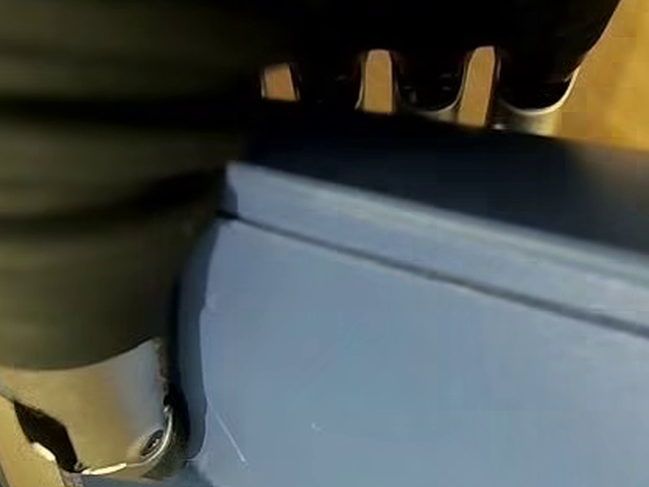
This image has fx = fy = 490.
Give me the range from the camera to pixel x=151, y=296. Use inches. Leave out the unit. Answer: 2.8
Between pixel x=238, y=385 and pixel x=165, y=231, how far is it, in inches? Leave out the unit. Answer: 1.2
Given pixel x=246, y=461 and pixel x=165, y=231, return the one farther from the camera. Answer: pixel x=246, y=461
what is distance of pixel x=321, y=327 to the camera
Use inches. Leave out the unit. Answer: 2.8
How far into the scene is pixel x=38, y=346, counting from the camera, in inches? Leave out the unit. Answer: 2.8
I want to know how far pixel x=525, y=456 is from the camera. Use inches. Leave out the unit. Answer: 2.5
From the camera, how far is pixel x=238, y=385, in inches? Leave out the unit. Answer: 3.3
